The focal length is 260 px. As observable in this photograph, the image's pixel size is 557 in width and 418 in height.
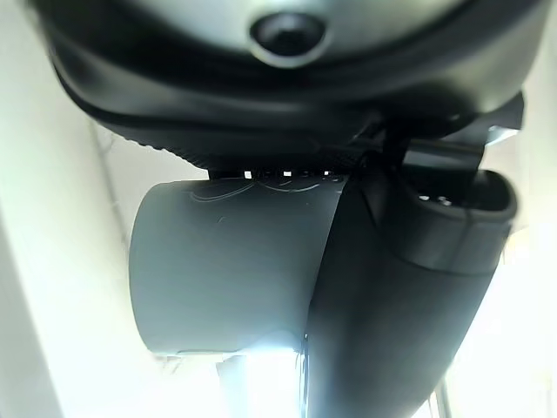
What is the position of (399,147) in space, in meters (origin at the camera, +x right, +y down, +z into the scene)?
(0.023, -0.015, 0.056)

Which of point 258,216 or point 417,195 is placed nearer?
point 417,195

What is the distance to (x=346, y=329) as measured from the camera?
0.068 meters

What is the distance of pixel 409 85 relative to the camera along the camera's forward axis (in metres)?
0.045

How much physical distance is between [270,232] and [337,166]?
30 millimetres

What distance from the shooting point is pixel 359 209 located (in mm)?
60

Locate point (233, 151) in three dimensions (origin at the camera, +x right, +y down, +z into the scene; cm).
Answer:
(-1.5, -1.7, 6.7)

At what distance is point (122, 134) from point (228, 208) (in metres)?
0.036

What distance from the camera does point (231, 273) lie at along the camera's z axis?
3.30 inches

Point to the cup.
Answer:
[226, 271]

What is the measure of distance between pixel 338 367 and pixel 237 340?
0.032 metres

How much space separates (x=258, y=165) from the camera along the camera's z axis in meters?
0.088

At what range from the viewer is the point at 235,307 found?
8.3 centimetres

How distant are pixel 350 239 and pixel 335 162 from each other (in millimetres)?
28

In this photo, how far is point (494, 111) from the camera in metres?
0.053

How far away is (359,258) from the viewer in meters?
0.062

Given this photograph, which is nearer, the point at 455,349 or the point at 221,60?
the point at 221,60

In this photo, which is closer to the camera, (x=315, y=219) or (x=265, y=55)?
(x=265, y=55)
